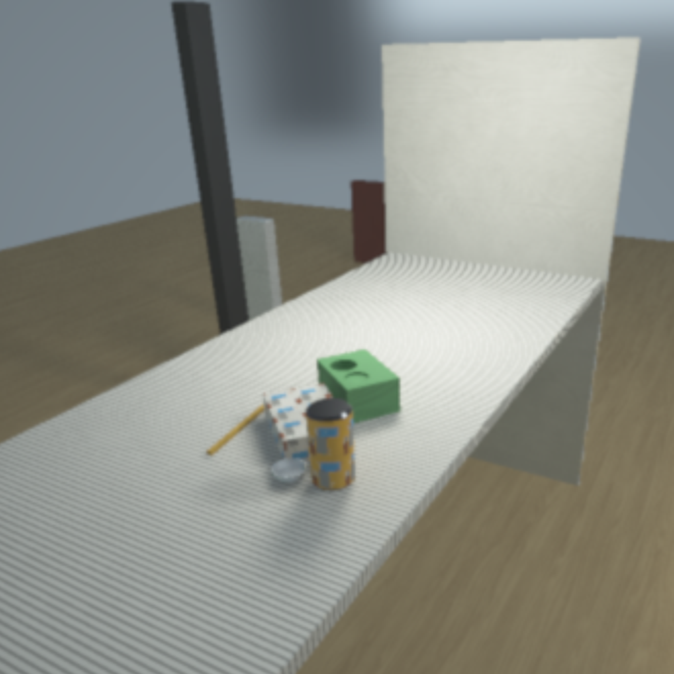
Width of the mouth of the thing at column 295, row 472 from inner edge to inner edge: 0.049 m
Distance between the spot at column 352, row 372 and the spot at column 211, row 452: 0.276 m
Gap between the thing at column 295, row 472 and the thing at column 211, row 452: 0.118 m
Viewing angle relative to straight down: 68°
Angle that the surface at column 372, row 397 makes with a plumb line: 1°
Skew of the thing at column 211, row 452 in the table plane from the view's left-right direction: 64°
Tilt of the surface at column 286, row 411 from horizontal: 0°
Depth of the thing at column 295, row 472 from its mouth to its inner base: 0.011 m
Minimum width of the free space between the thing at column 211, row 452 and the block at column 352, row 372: 0.095 m
